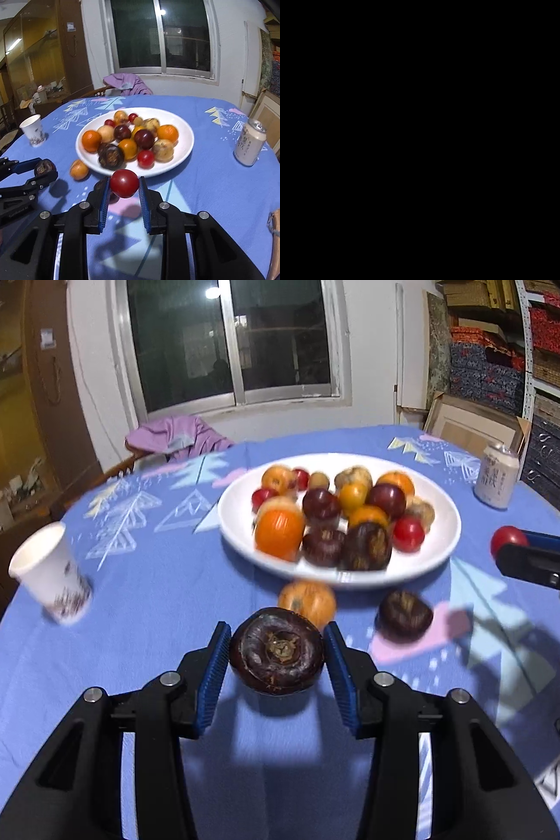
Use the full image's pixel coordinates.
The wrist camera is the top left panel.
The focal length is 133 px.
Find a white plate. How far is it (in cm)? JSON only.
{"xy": [185, 138], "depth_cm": 26.8}
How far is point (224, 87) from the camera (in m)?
0.95
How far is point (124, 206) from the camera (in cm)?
18.8
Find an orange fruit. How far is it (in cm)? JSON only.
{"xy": [79, 169], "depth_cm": 22.0}
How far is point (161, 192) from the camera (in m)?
0.20
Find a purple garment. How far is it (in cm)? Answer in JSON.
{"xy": [126, 84], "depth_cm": 103.1}
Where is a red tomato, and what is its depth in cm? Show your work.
Pixel: (124, 186)
Edge pixels: (112, 175), (136, 191)
Apparent span = √((136 − 112)² + (191 − 175)²) = 29 px
Actual span ≈ 2.7 cm
Depth = focal length × actual span ÷ apparent span = 133 × 2.7 ÷ 29 = 12.4 cm
